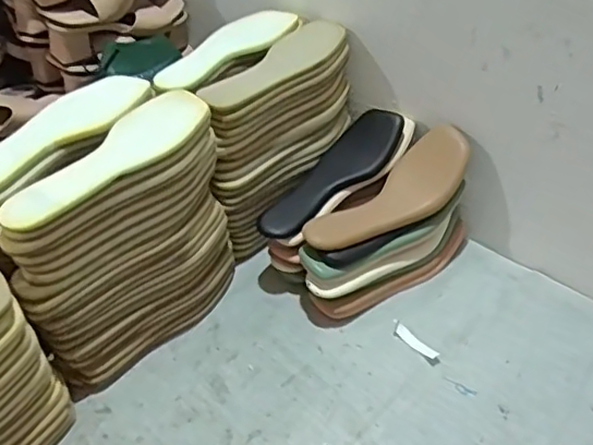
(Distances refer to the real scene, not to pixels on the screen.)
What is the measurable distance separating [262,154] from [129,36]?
36.2cm

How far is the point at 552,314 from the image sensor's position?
0.742m

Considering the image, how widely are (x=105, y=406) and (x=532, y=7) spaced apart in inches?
23.93

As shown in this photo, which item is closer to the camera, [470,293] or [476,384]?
[476,384]

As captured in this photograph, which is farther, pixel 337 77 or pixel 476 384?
pixel 337 77

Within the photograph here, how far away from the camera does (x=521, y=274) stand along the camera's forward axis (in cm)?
79.4

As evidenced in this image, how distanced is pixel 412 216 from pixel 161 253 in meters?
0.295

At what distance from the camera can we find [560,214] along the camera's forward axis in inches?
29.13

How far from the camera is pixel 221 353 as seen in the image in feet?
2.418

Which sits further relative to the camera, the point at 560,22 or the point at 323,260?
the point at 323,260

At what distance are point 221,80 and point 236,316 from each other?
29.1cm

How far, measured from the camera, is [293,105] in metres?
0.769

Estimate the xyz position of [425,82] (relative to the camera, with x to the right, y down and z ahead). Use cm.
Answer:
(15.8, -17.2, 77.1)

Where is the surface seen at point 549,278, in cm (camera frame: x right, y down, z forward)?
(31.7, 7.0, 78.7)

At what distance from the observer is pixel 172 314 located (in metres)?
0.736

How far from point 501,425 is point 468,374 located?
0.211ft

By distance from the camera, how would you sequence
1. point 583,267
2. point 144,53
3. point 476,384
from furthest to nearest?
point 144,53
point 583,267
point 476,384

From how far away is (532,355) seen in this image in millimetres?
703

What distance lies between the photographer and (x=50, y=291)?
61.1 centimetres

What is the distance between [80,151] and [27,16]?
0.457 m

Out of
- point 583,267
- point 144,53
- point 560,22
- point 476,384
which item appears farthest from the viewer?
point 144,53

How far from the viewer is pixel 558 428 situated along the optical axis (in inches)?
25.07

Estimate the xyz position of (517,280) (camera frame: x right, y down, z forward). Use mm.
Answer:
(276, 73, 787)
